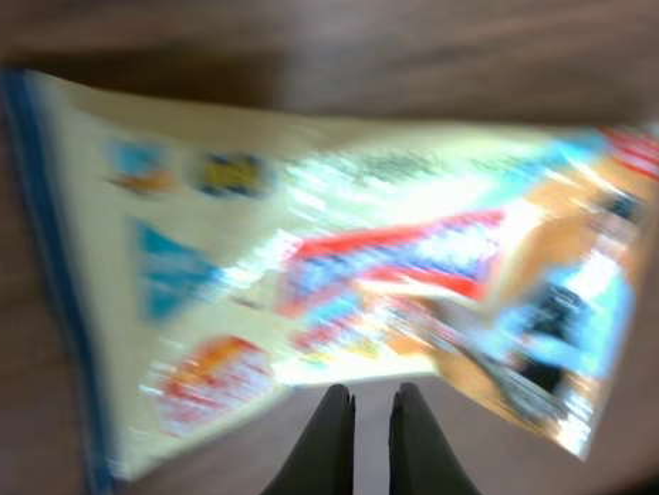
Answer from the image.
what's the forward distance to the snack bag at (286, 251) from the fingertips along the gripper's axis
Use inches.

3.3 inches

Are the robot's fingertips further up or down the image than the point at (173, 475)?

up

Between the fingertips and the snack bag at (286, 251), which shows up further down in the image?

the fingertips

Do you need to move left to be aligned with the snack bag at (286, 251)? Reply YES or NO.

YES

